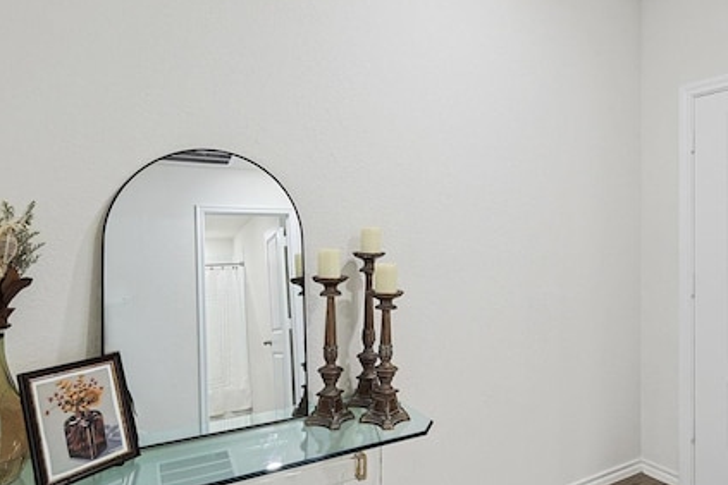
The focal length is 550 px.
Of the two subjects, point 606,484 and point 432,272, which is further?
point 606,484

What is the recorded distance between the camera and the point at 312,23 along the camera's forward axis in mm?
2036

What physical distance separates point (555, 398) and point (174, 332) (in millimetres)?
1836

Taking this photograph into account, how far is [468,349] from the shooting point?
93.8 inches

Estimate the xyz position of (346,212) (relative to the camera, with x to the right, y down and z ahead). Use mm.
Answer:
(-59, -116, 2106)

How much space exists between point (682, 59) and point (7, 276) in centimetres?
303

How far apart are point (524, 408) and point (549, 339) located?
356mm

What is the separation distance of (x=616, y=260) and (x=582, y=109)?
33.0 inches

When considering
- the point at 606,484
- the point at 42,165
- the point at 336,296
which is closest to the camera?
the point at 42,165

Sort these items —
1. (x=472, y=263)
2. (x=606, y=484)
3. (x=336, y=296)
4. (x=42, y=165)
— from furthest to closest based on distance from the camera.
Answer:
(x=606, y=484), (x=472, y=263), (x=336, y=296), (x=42, y=165)

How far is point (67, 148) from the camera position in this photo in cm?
169

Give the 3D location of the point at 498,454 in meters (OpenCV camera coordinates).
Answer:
(0.62, 0.97, 2.48)

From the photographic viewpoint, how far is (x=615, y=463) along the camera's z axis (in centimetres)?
288

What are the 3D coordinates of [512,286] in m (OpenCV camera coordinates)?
(0.70, 0.20, 2.51)

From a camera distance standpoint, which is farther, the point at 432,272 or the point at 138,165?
the point at 432,272

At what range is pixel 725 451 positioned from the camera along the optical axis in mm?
2563

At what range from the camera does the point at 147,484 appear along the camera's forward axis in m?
1.53

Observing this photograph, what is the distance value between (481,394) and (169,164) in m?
1.60

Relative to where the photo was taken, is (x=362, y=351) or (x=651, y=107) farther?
(x=651, y=107)

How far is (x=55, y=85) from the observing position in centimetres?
168

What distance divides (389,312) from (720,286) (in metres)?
1.76

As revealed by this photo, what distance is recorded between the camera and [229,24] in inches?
74.8

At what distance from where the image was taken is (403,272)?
7.29ft
